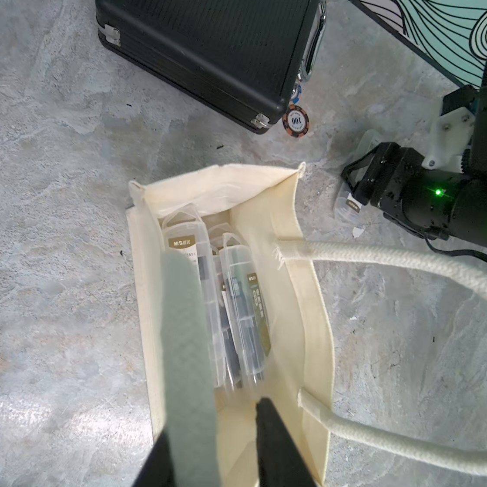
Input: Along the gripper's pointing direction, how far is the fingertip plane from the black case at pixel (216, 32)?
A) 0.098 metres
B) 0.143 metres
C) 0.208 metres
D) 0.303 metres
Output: D
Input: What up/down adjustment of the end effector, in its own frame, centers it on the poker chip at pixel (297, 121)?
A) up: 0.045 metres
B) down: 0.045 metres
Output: A
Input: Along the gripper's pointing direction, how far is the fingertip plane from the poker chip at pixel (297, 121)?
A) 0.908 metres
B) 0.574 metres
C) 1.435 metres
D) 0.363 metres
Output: D
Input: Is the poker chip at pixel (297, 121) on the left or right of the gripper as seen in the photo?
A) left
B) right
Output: B
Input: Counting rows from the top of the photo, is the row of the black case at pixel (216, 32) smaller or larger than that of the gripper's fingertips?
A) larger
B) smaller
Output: B
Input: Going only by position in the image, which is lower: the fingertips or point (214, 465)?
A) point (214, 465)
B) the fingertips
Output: A
